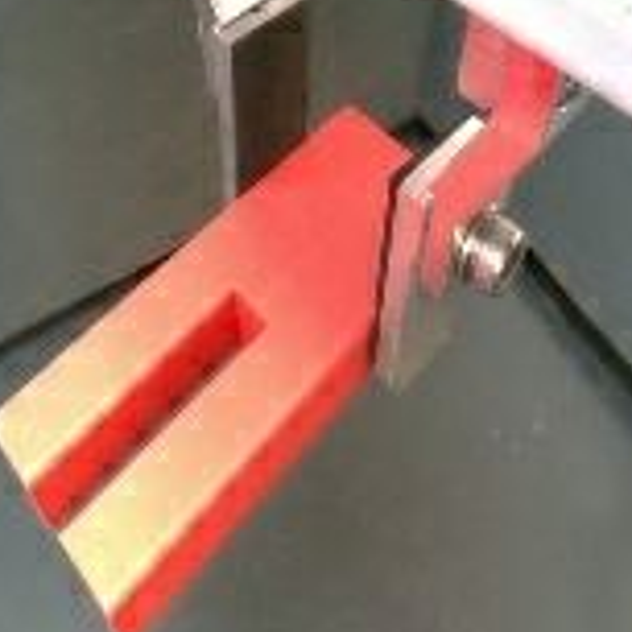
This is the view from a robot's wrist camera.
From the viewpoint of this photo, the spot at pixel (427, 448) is two hundred fifty-two millimetres away.
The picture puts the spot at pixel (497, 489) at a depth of two hundred forty-five millimetres.
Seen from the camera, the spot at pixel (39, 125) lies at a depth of two hundred fifty-four millimetres.
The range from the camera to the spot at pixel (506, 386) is two hundred sixty-nine millimetres.
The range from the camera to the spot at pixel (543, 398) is two hundred sixty-seven millimetres.
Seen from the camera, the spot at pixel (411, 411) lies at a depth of two hundred sixty millimetres.
